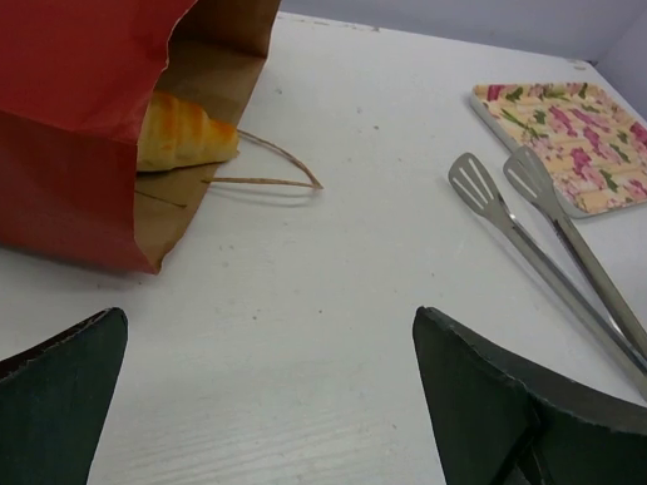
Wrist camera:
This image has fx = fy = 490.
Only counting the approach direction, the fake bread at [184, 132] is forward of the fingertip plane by 22 centimetres.
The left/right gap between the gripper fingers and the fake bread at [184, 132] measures 8 centimetres to the left.
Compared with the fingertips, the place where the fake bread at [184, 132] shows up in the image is higher.
